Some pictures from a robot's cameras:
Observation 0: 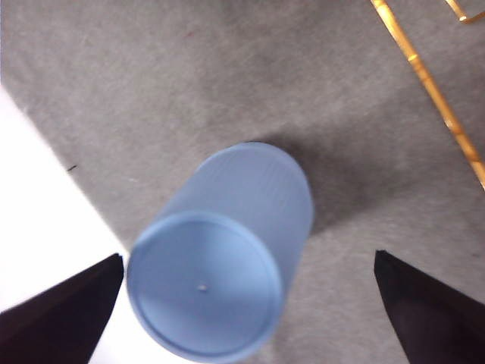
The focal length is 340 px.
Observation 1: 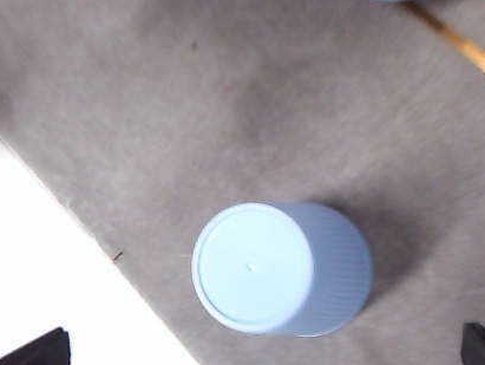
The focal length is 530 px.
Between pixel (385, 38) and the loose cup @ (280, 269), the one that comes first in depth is the loose cup @ (280, 269).
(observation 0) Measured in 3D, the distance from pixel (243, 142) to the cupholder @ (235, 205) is 13.4 cm.
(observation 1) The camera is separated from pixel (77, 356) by 37.3 cm.
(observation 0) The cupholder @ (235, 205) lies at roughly 12.7 cm from the camera.
